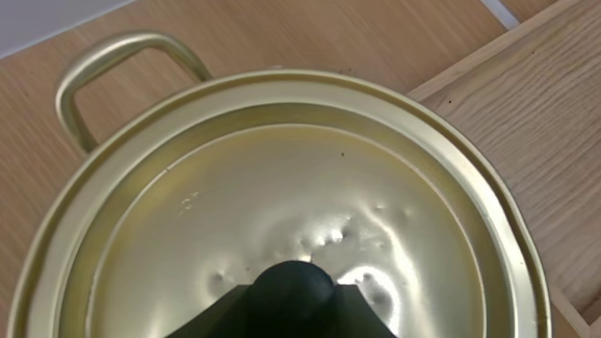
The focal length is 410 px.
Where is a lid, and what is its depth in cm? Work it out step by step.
Pixel: (251, 172)
Opposite edges: (43, 226), (537, 260)
Span in the image = √((537 - 43)² + (260 - 226)²) = 495 px
Physical span ≈ 16.8 cm
Depth = focal length × physical span / span in the image = 410 × 16.8 / 495 = 13.9 cm
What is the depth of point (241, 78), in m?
0.145
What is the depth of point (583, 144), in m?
0.251
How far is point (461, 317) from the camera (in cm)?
14.3
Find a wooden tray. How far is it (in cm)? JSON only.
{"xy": [559, 101], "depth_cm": 25.8}
